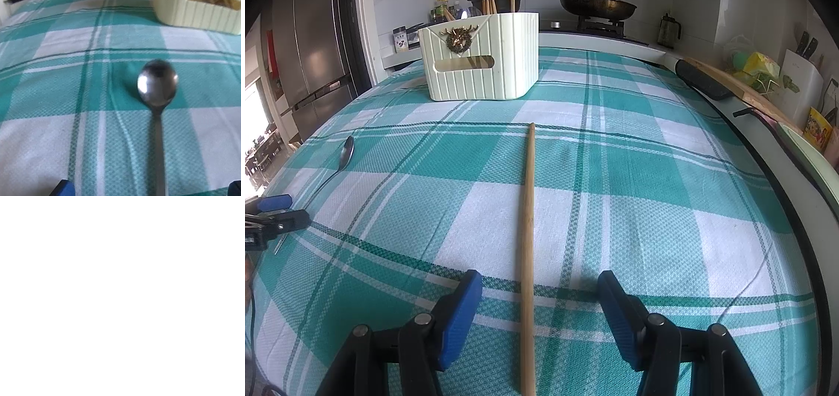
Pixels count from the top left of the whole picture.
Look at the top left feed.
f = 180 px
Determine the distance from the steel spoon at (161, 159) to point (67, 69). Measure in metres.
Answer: Close to 0.141 m.
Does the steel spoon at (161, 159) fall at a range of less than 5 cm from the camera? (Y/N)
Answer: N.
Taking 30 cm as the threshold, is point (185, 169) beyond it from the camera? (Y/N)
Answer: N.
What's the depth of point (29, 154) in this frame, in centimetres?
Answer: About 13.2 cm.
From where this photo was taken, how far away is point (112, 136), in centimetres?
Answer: Around 14.1 cm.
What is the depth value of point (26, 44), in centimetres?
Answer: It's 26.2 cm away.
